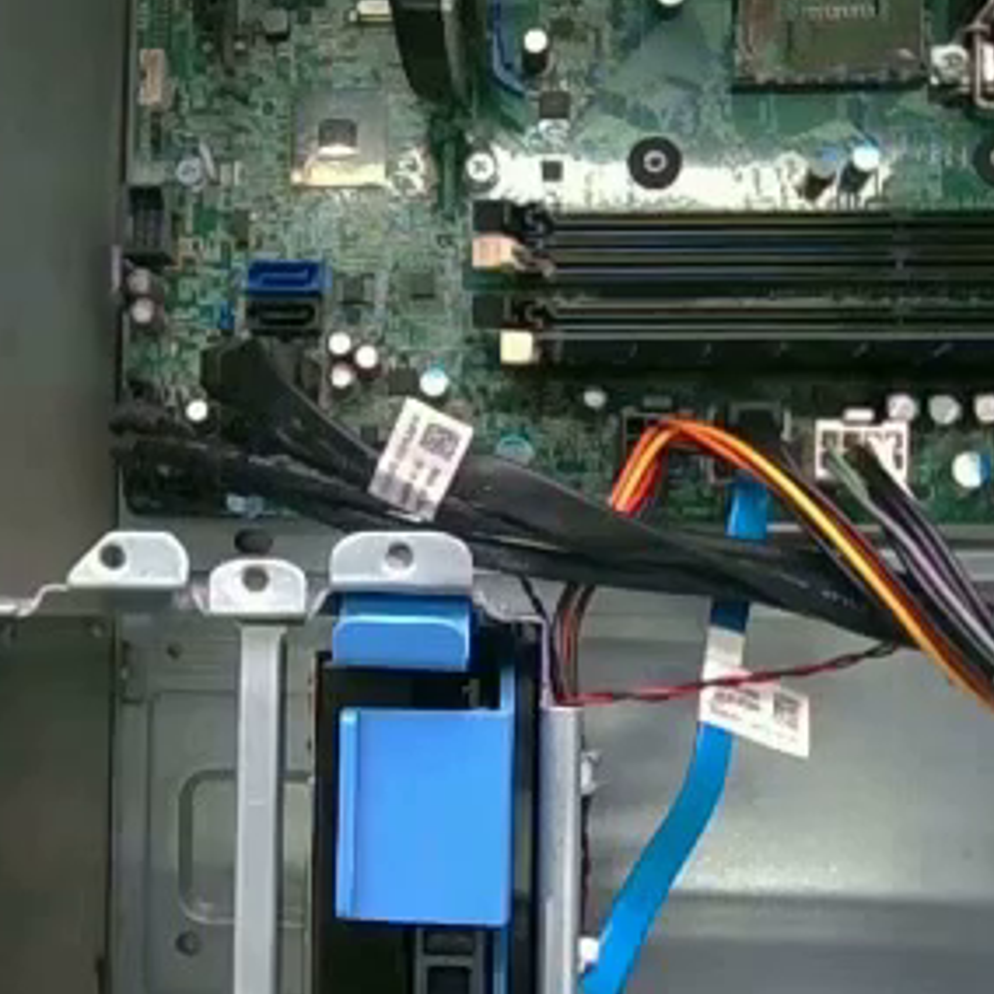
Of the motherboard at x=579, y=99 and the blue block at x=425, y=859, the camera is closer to the blue block.
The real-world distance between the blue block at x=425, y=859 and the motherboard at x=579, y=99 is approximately 20 centimetres.
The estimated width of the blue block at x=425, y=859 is 2 centimetres.
